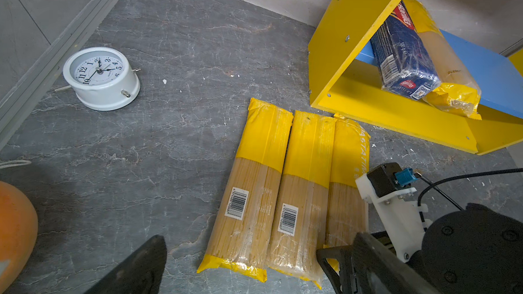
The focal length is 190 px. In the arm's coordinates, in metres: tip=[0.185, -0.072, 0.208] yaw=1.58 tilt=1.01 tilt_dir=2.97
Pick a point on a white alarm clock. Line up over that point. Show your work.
White alarm clock: pixel (102, 78)
Spot straight below the gripper: (221, 254)
Error right in the image ~ -0.196 m
Error up in the image ~ 0.215 m
Image right, in the arm's axes = (cos(yaw), sin(yaw)) = (cos(1.58), sin(1.58)) = (-0.009, 1.000)
Image up, in the arm's axes = (-sin(yaw), cos(yaw)) = (-1.000, -0.009)
Move = error right * image right + error up * image up = -0.196 * (-0.009, 1.000) + 0.215 * (-1.000, -0.009) = (-0.213, -0.198) m
Goal = tip + move = (0.185, -0.072) + (-0.213, -0.198) = (-0.028, -0.270) m
Length of the move = sqrt((-0.213)**2 + (-0.198)**2) = 0.291 m
Lined up before the move (within 0.02 m)? 0.291 >= 0.02, so no
